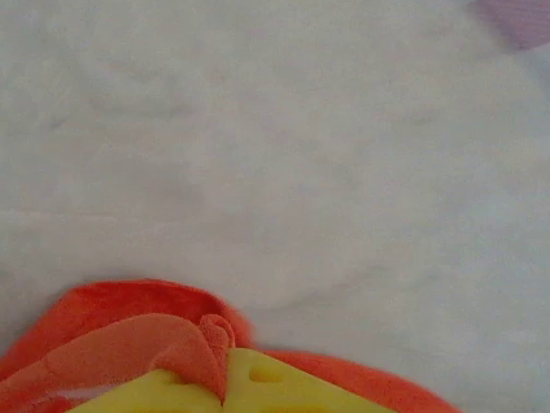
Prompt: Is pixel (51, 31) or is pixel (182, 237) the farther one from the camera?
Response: pixel (182, 237)

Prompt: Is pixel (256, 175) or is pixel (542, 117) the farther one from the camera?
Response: pixel (542, 117)

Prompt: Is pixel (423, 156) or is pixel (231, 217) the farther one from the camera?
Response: pixel (423, 156)

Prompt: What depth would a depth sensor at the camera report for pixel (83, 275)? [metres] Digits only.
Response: 0.265

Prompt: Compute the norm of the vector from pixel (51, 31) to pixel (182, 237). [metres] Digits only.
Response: 0.136

